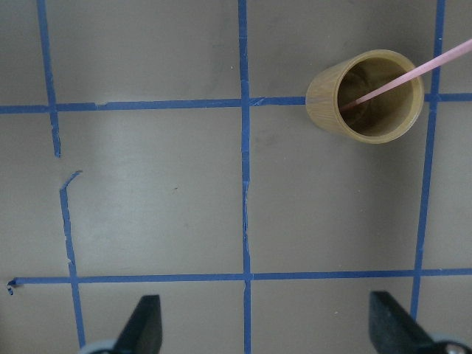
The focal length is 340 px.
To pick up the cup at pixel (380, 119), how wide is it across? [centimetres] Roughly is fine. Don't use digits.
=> eight centimetres
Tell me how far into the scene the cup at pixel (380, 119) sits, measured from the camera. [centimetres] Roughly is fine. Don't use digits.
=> thirty-eight centimetres
